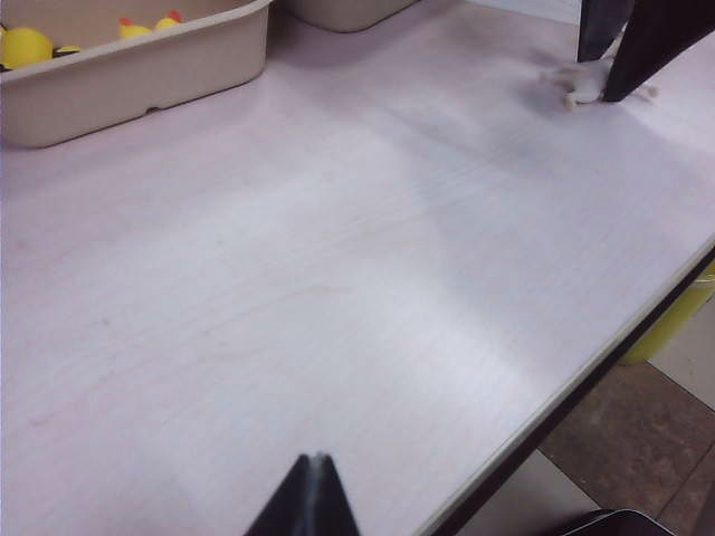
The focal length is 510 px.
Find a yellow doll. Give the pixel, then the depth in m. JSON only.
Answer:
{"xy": [25, 47], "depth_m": 0.268}

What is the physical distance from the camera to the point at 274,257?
0.709 ft

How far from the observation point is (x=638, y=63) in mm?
254

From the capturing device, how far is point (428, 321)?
0.638 ft

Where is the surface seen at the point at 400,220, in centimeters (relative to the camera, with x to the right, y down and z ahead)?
(1.5, -2.2, 22.8)

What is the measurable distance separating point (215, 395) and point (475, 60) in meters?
0.250

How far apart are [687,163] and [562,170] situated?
6.2 cm

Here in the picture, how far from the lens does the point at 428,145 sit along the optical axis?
26.1 centimetres

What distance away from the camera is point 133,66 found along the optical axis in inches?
9.88

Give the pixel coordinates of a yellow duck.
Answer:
[132, 31]

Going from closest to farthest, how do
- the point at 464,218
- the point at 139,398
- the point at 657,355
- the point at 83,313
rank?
the point at 139,398, the point at 83,313, the point at 464,218, the point at 657,355

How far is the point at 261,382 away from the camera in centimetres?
18.0

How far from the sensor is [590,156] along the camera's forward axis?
0.253 metres

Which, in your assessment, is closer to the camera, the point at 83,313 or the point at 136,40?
the point at 83,313

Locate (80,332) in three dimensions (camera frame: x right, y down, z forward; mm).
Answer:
(-109, 24, 194)

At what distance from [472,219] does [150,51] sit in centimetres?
17.6

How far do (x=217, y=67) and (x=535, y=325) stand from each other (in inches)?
8.46

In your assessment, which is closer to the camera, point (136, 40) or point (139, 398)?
point (139, 398)

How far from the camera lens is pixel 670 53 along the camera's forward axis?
24.5 cm
